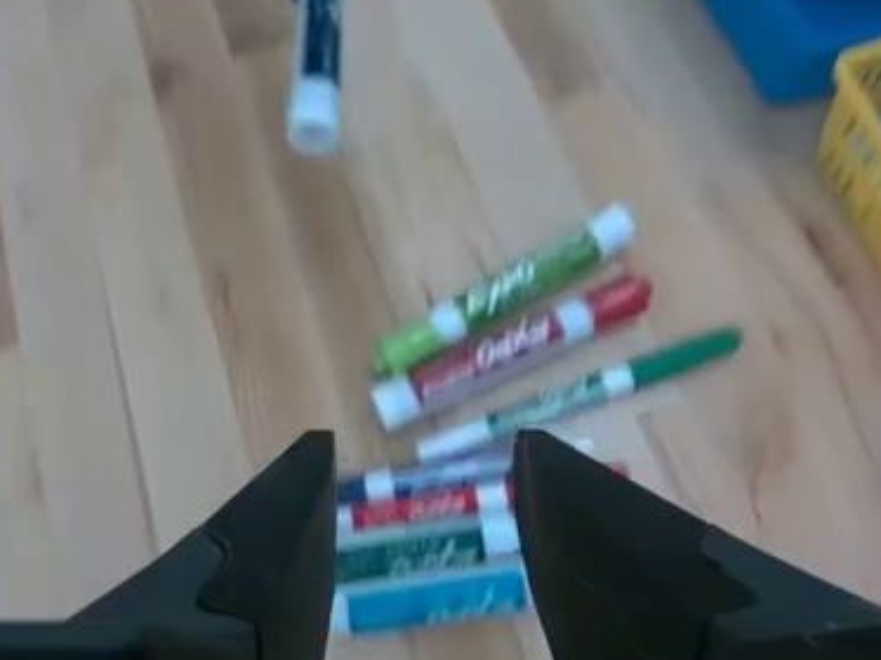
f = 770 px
**Rotate the picture 90 degrees anticlockwise: which edge, top or bottom, is the blue bin near (790, 22) now closer to?**
Top

**Which vertical rule-of-thirds line is the blue bin near (790, 22) farther from: right or left?**
Left

